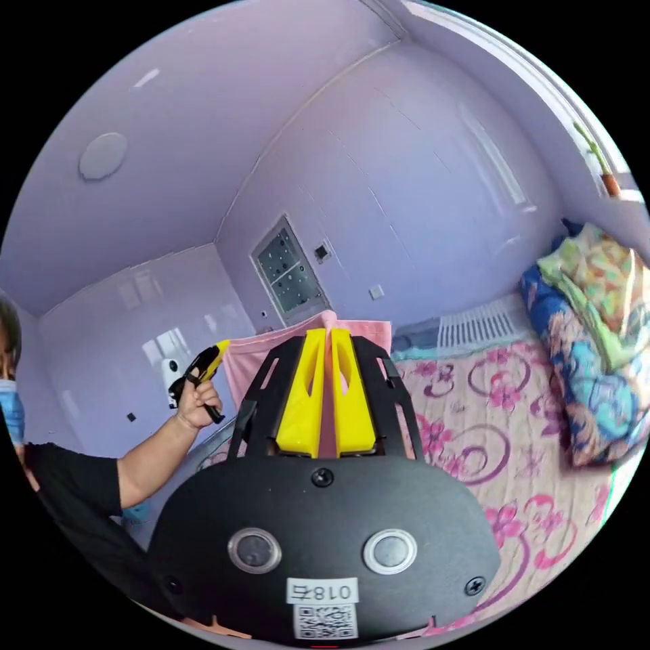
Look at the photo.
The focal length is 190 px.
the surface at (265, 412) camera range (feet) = 0.2
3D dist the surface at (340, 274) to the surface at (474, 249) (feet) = 3.9
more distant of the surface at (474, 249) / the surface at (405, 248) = surface at (405, 248)
